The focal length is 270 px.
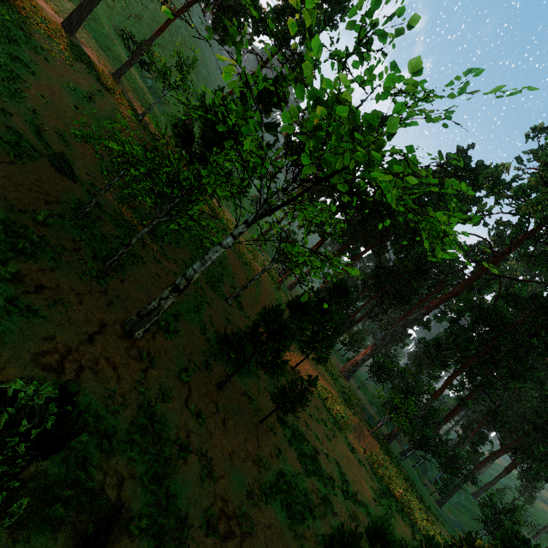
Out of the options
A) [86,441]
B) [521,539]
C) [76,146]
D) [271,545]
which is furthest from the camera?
[76,146]

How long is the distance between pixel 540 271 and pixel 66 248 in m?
54.2

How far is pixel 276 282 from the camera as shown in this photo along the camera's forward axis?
37031 millimetres

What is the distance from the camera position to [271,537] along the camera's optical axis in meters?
9.01

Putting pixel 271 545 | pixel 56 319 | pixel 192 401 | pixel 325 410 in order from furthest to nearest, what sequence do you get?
pixel 325 410
pixel 192 401
pixel 271 545
pixel 56 319

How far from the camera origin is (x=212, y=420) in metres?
11.1

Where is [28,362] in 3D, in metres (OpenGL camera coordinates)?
(-5.69, -2.06, -6.36)

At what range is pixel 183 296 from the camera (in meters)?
15.8

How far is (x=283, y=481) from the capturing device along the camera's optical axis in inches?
448

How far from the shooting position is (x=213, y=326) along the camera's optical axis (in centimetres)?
1738

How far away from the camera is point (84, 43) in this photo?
26.6m

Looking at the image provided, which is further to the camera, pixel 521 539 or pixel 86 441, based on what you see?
pixel 521 539

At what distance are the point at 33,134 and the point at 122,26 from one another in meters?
37.8

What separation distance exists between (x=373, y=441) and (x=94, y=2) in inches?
1847

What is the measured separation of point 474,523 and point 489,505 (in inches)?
577

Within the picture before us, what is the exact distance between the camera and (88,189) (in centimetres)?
1678

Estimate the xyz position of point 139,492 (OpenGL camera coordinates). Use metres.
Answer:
(-3.34, -5.45, -6.83)

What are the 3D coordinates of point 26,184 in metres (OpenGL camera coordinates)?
(-10.68, 3.85, -11.80)

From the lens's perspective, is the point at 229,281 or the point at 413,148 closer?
the point at 413,148

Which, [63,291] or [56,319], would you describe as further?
[63,291]

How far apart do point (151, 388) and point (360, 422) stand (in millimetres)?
25267

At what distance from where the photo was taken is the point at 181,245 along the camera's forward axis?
22.2 meters

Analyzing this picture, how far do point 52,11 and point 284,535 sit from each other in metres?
40.6
